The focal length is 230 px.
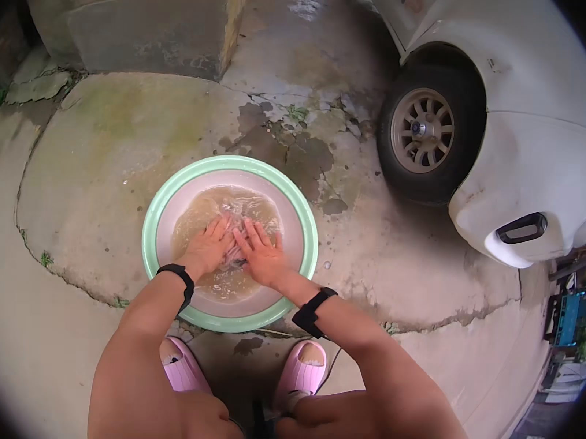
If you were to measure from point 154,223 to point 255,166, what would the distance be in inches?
9.94

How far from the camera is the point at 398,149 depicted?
0.664 meters

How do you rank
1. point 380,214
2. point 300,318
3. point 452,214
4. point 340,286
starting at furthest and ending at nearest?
point 380,214 → point 340,286 → point 452,214 → point 300,318

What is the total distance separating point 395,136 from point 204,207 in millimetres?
634

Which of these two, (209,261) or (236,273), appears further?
(236,273)

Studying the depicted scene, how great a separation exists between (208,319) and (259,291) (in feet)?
0.552

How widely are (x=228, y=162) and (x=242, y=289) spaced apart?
0.305m

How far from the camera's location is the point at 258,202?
0.550 meters

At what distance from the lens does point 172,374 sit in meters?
0.380

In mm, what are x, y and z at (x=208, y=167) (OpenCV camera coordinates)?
(-183, -115, 460)

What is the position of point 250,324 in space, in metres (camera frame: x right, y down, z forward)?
(-0.087, 0.221, 0.435)

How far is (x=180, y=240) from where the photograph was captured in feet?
1.611

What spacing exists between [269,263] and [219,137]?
399mm

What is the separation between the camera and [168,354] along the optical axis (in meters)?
0.407

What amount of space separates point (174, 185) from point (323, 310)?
381mm

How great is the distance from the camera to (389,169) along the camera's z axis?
0.705m

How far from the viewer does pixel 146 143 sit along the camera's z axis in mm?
529

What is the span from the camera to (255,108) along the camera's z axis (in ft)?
2.137

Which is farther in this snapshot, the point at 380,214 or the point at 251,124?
the point at 380,214

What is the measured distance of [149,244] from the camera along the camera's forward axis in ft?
1.275

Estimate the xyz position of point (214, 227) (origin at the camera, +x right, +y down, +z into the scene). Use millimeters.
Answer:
(-183, 18, 505)

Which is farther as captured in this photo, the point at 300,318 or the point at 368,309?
the point at 368,309

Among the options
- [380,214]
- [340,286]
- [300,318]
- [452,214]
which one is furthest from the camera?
[380,214]
